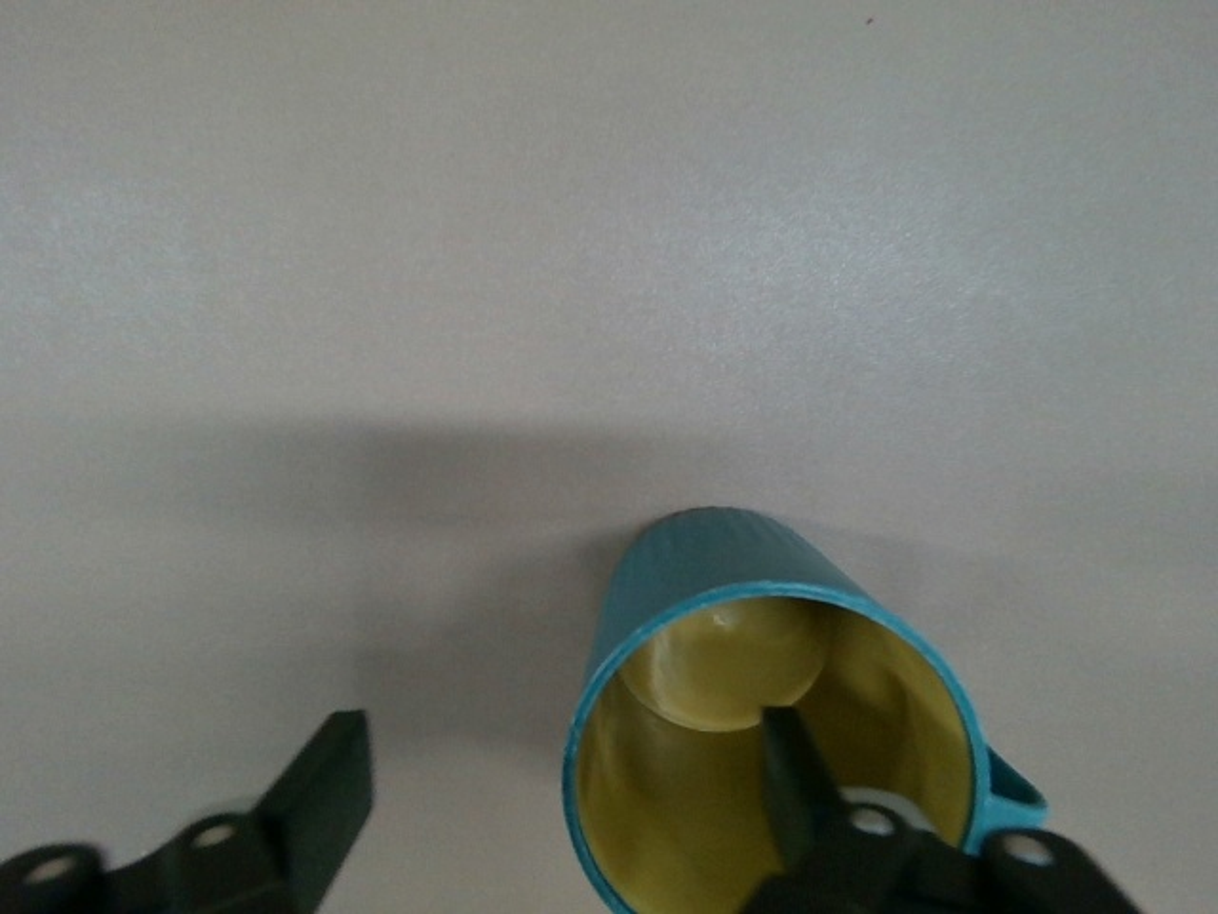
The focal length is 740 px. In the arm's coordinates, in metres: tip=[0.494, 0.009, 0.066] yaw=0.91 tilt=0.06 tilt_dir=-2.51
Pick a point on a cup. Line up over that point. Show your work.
Cup: pixel (707, 570)
Spot straight below the gripper: (565, 728)
Offset right in the picture ≈ 0.031 m
Offset up in the picture ≈ 0.035 m
Picture right, in the arm's axes = (cos(yaw), sin(yaw)) = (cos(0.91), sin(0.91)) = (0.614, 0.790)
Picture up, in the arm's axes = (-sin(yaw), cos(yaw)) = (-0.790, 0.614)
Move = offset right * picture right + offset up * picture up = 0.031 * (0.614, 0.790) + 0.035 * (-0.790, 0.614) = (-0.009, 0.046) m
New position = tip + move = (0.494, 0.009) + (-0.009, 0.046) = (0.485, 0.055) m
Distance to move = sqrt((-0.009)^2 + 0.046^2) = 0.047 m
Lined up already (within 0.02 m)? 0.047 >= 0.02, so no
